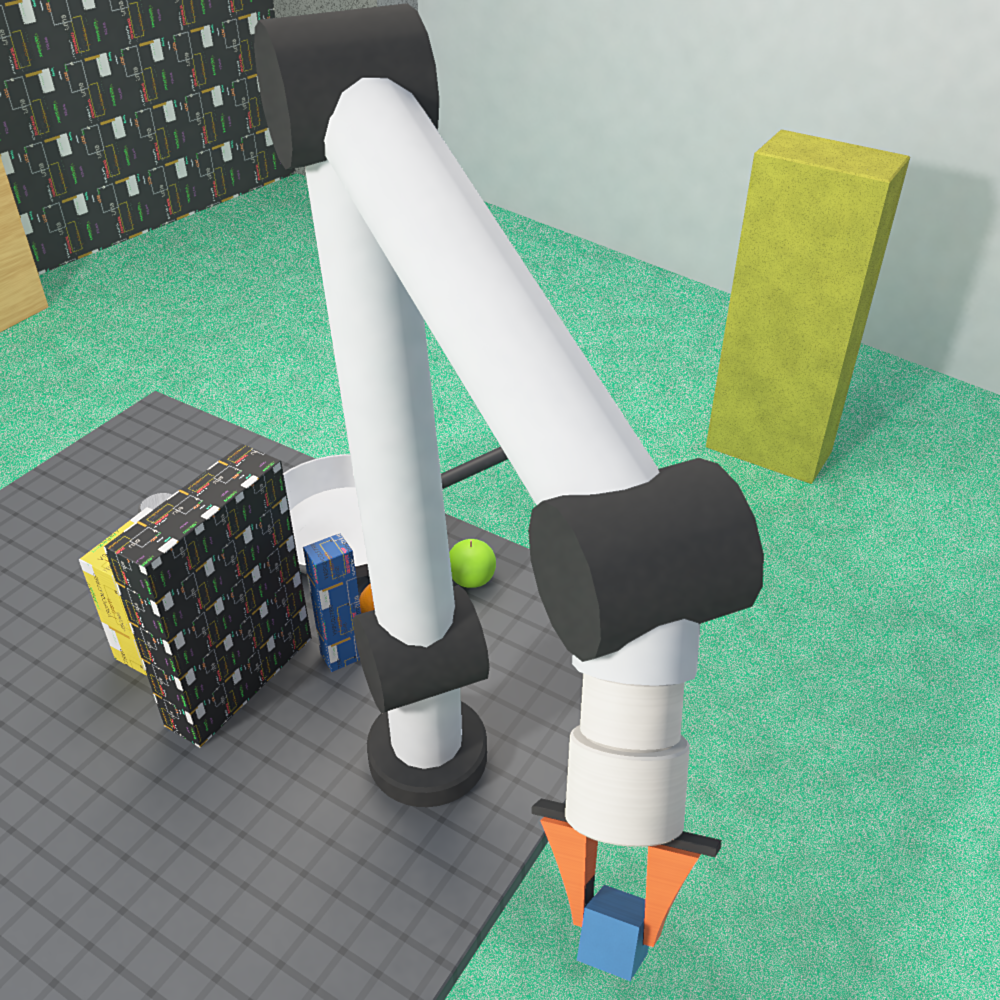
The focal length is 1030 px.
Question: The block @ <613, 933> — how wide is it in reality in millimeters? Say it as you would aloud.
Answer: Thirty-nine millimetres

Question: Is the box @ <214, 591> or is the block @ <613, 933> the farther one from the camera?
Answer: The box

